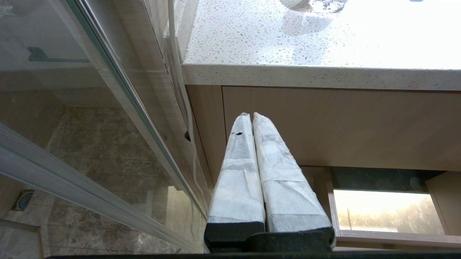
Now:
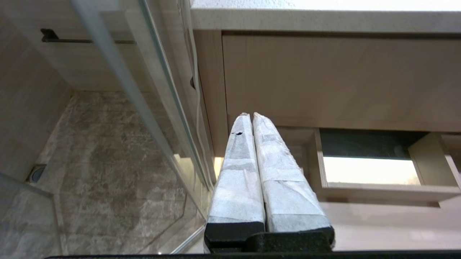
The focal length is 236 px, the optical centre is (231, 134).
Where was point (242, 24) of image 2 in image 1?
[247, 80]
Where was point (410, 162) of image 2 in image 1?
[428, 196]
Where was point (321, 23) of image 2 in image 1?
[345, 80]
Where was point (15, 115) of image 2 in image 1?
out of view
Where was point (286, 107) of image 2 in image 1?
[295, 150]
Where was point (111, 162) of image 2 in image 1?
[104, 188]
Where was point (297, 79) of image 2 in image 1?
[310, 127]
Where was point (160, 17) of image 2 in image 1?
[144, 77]
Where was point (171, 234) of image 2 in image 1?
out of view
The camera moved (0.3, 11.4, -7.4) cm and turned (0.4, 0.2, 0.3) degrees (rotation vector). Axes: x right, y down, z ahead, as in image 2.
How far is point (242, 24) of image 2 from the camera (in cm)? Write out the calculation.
In image 1: (247, 80)
Lens distortion: small
Corrected for the turn = (247, 80) rotated by (-0.4, -0.2, -0.3) degrees = (246, 82)
Disparity in y = 82 − 24 = 58 px
Pixels from centre = 82 − 134 = -52 px
Depth = (focal length × move down − pixels from centre × move ahead) / disparity = (236 × 11.4 − (-52) × (-7.4)) / 58 = (2690.4 − 384.8) / 58 = 2305.6 / 58 = 39.8 cm
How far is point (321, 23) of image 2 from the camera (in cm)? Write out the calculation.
In image 1: (345, 80)
Lens distortion: small
Corrected for the turn = (345, 80) rotated by (-0.4, -0.2, -0.3) degrees = (344, 81)
Disparity in y = 81 − 23 = 58 px
Pixels from centre = 81 − 134 = -53 px
Depth = (focal length × move down − pixels from centre × move ahead) / disparity = (236 × 11.4 − (-53) × (-7.4)) / 58 = (2690.4 − 392.2) / 58 = 2298.2 / 58 = 39.6 cm
